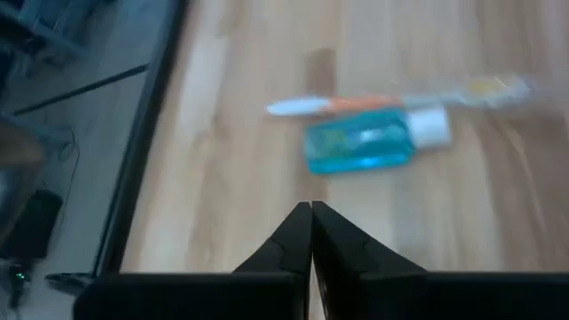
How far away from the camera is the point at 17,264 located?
78.01 inches

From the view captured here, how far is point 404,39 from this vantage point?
211 millimetres

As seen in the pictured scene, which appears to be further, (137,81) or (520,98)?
(137,81)

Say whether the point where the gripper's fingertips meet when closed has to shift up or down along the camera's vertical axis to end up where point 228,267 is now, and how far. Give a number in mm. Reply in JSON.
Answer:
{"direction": "down", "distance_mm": 64}

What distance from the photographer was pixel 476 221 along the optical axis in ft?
0.509

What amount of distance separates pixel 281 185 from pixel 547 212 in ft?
0.522

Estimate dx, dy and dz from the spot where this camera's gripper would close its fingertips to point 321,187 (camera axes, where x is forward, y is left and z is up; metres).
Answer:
(0.100, -0.015, 0.001)

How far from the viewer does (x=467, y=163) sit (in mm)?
166

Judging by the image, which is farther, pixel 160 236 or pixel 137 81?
pixel 137 81

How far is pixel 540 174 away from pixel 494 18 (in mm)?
105

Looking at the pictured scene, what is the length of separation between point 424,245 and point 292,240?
12.4 centimetres

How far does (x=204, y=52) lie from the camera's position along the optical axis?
1.119ft

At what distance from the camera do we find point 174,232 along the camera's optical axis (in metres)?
0.274

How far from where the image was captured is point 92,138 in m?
2.257

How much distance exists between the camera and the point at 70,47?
296.6cm

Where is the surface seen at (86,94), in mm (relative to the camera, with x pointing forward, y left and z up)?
(2573, 1803, 616)

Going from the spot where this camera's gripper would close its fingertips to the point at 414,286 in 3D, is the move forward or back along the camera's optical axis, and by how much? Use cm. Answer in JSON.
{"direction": "back", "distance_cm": 7.1}

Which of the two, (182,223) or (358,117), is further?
(182,223)

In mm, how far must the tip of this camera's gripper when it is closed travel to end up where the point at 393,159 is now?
93

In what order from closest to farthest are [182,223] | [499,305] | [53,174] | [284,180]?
[499,305] → [284,180] → [182,223] → [53,174]

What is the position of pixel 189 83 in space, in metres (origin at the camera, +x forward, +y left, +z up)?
(0.337, 0.113, 0.094)

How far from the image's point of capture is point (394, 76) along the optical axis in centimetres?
20.6

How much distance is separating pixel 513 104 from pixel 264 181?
173mm

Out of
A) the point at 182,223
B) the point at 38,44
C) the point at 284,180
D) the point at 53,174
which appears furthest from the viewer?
the point at 38,44

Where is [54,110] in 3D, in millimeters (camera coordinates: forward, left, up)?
(2837, 2310, 520)

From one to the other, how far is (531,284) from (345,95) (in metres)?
0.199

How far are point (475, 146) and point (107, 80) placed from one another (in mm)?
2912
